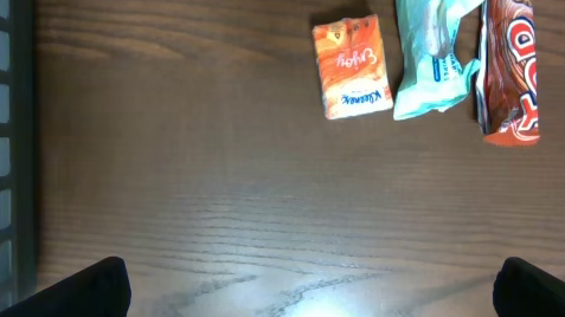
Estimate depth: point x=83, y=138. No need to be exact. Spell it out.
Three hundred twenty-nine millimetres
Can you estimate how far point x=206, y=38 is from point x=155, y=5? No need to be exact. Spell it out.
Fifty millimetres
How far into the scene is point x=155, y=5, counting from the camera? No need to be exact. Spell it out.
Three hundred twenty millimetres
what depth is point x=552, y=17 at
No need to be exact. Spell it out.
Three hundred ten millimetres
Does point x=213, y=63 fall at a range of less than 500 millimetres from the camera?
Yes
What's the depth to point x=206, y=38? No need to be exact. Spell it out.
Three hundred twenty-one millimetres
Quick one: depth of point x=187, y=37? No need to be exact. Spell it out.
Three hundred twenty-one millimetres
